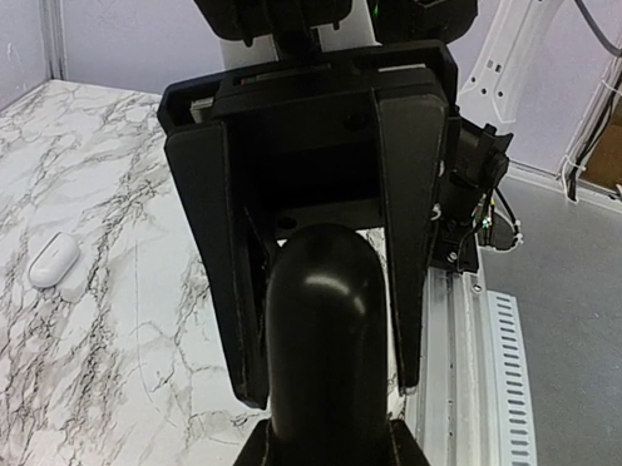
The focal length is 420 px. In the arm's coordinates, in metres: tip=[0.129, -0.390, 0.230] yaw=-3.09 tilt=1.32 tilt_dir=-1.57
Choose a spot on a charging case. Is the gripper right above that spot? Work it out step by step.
Charging case: at (322, 375)
Spot straight below the gripper: (331, 438)
Error right in the image: about -0.007 m
Error up in the image: about 0.001 m
Image right, in the arm's axes = (cos(yaw), sin(yaw)) = (cos(-3.09), sin(-3.09)) = (-0.999, -0.052)
Image up, in the arm's axes = (-sin(yaw), cos(yaw)) = (0.052, -0.999)
Move = error right * image right + error up * image up = -0.007 * (-0.999, -0.052) + 0.001 * (0.052, -0.999) = (0.007, -0.001) m
Goal = tip + move = (0.129, -0.390) + (0.007, -0.001) = (0.136, -0.391) m
Length of the move = sqrt(0.007^2 + (-0.001)^2) = 0.007 m
Lined up (within 0.02 m)? 0.007 < 0.02, so yes
